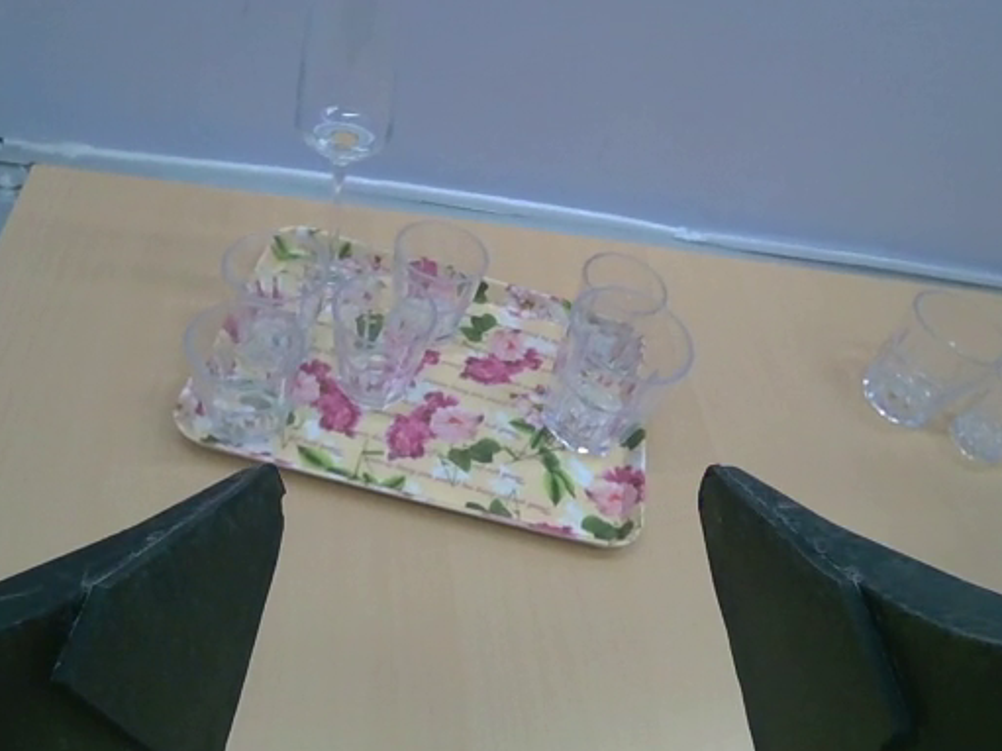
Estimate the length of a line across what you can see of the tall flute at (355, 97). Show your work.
Physical size ~ 5.5 cm
Endpoints: (299, 94), (393, 100)
Apparent size = sqrt((393 - 299)**2 + (100 - 94)**2) = 94 px
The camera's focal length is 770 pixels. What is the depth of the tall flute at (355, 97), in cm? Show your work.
Distance = focal length * physical size / apparent size = 770 * 5.5 / 94 = 45.1 cm
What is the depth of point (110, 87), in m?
0.58
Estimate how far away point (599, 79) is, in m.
0.62
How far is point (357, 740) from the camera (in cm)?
37.5
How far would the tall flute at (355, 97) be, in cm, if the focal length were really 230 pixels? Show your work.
Distance = focal length * physical size / apparent size = 230 * 5.5 / 94 = 13.5 cm
